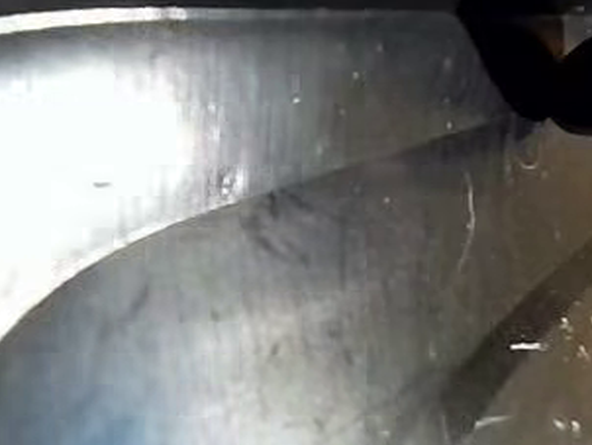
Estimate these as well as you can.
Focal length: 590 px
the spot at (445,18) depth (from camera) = 9.4 cm
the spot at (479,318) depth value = 9.3 cm
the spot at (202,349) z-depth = 7.3 cm
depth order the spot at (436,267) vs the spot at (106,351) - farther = the spot at (436,267)
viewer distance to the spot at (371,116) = 9.0 cm
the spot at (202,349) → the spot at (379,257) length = 3.0 cm
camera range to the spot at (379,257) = 8.9 cm
